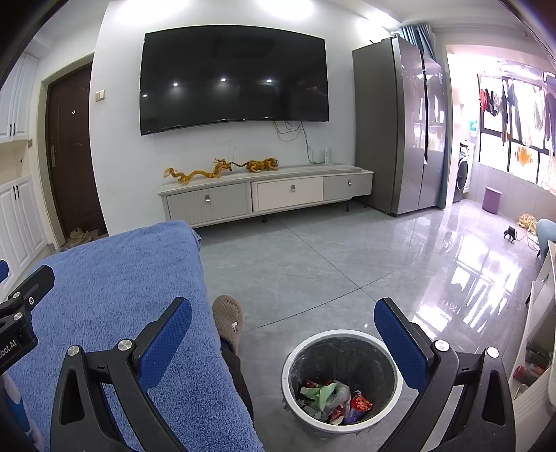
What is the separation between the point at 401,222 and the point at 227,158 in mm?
1566

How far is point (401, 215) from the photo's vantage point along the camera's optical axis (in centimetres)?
184.2

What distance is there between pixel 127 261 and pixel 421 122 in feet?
7.364

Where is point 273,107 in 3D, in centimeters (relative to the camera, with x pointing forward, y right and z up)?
(148.1, -7.4, 102.9)

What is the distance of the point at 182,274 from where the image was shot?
0.322m

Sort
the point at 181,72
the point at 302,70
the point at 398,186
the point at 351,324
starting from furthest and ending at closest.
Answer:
the point at 398,186 > the point at 302,70 > the point at 181,72 > the point at 351,324

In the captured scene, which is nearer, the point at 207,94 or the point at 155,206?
the point at 207,94

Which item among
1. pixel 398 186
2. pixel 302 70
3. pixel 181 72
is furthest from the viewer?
pixel 398 186

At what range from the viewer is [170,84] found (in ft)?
3.526

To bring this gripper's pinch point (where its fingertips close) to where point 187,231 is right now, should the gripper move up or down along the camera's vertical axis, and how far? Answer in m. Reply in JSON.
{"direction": "up", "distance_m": 0.051}

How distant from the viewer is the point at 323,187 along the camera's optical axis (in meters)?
1.703

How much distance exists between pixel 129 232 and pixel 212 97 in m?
1.281

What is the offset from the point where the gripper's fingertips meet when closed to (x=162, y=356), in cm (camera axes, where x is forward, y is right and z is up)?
(-5.7, -5.4, -1.6)

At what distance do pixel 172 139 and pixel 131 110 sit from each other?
1.451ft

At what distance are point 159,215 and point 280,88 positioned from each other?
1409mm

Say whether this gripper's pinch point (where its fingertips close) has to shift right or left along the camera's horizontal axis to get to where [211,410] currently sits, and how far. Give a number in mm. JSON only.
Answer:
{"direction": "left", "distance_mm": 65}

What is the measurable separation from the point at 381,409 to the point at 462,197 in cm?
360.4

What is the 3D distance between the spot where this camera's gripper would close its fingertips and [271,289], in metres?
0.891

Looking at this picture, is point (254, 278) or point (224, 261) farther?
point (224, 261)

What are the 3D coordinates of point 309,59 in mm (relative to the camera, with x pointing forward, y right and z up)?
(1379, 233, 1543)

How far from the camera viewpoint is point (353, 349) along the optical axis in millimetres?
438

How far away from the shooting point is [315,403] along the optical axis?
0.397m

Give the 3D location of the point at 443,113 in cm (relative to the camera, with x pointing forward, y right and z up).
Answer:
(155.5, 176.1, 134.9)

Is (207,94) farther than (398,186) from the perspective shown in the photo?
No

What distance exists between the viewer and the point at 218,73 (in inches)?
46.77

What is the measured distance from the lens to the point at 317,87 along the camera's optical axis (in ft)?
5.014

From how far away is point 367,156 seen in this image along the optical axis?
1.894 meters
